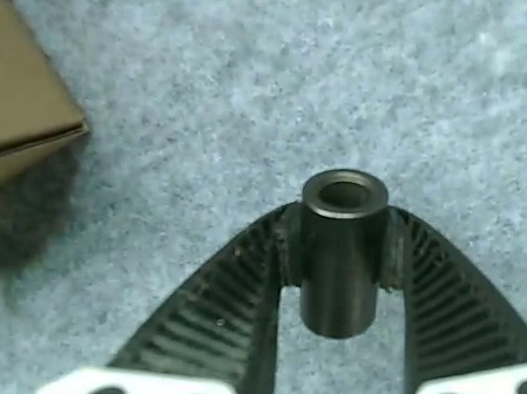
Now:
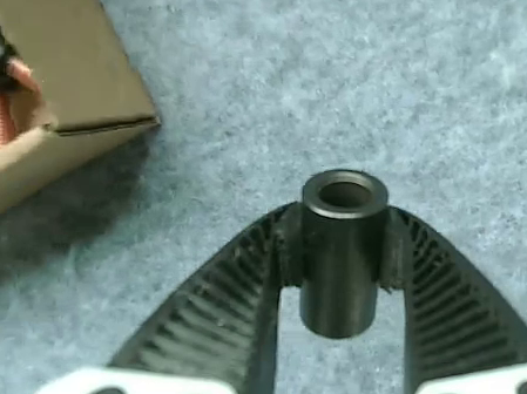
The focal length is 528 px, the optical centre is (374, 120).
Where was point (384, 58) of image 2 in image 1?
[352, 44]
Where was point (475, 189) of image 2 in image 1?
[466, 192]
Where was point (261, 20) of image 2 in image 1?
[202, 6]
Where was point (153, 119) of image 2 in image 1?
[80, 127]
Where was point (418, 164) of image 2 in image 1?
[397, 167]
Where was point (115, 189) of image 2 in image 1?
[44, 211]
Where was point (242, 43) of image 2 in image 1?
[181, 36]
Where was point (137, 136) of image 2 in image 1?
[63, 148]
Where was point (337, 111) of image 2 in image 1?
[299, 110]
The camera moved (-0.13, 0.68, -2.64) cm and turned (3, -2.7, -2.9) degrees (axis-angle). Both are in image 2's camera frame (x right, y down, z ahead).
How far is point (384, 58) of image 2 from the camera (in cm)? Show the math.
Same point in image 1: (352, 44)
Lens distortion: small
Without the rotation = (352, 44) rotated by (-3, 2.7, 2.9) degrees = (380, 72)
Parallax in y = 72 - 58 = 14 px
Pixels from centre = 72 - 120 = -48 px
Depth = (focal length * move down - pixels from centre * move ahead) / parallax = (528 * 0.68 - (-48) * (-2.64)) / 14 = (359.04 - 126.72) / 14 = 232.32 / 14 = 16.6 cm
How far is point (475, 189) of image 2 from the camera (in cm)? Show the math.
Same point in image 1: (466, 192)
Lens distortion: small
Without the rotation = (466, 192) rotated by (-3, 2.7, 2.9) degrees = (488, 226)
Parallax in y = 226 - 189 = 37 px
Pixels from centre = 226 - 120 = 106 px
Depth = (focal length * move down - pixels from centre * move ahead) / parallax = (528 * 0.68 - 106 * (-2.64)) / 37 = (359.04 - (-279.84)) / 37 = 638.88 / 37 = 17.3 cm
